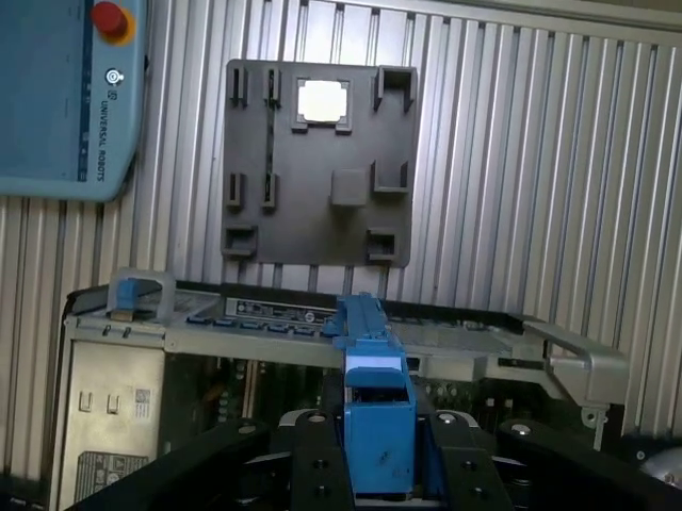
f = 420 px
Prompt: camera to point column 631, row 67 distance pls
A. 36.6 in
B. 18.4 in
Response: B

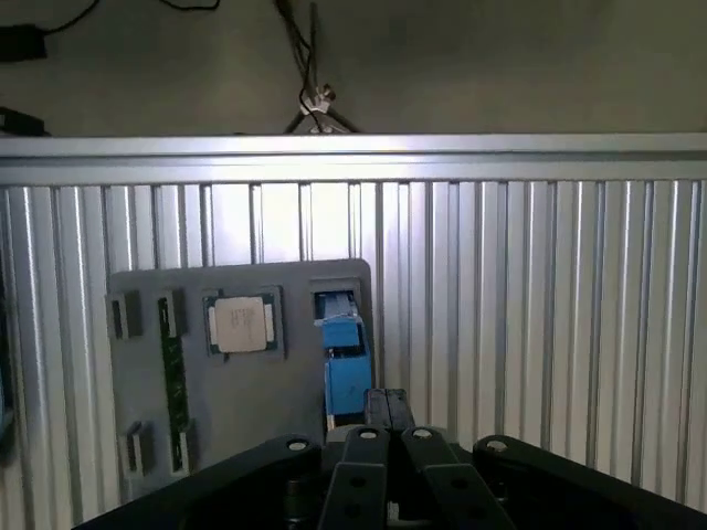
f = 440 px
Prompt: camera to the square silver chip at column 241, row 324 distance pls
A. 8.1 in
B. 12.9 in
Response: B

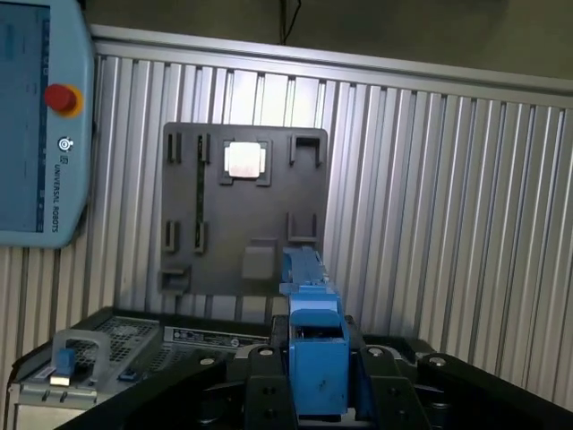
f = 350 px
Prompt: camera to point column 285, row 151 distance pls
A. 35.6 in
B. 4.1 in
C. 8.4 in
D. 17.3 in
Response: D

